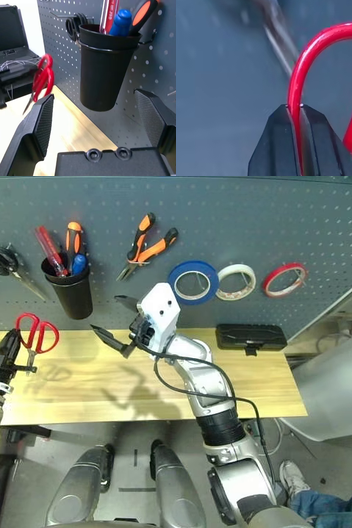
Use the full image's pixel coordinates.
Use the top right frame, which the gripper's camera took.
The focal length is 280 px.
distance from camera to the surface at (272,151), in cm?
about 9.2 cm
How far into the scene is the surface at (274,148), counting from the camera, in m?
about 0.093 m
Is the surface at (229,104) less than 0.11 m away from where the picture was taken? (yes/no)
no
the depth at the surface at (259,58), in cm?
about 23.5 cm
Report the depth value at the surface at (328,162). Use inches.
about 3.4 in
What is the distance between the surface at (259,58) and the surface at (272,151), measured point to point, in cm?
about 15.0 cm
